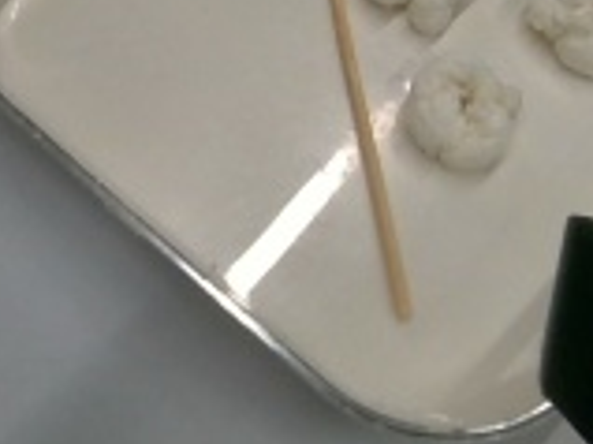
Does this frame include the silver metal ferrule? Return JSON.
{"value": false}

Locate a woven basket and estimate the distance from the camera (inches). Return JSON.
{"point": null, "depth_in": null}

Looking at this photo, what's the depth of the wooden skewer at pixel (348, 57) (inches)? No need to be exact. Return JSON.
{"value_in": 7}

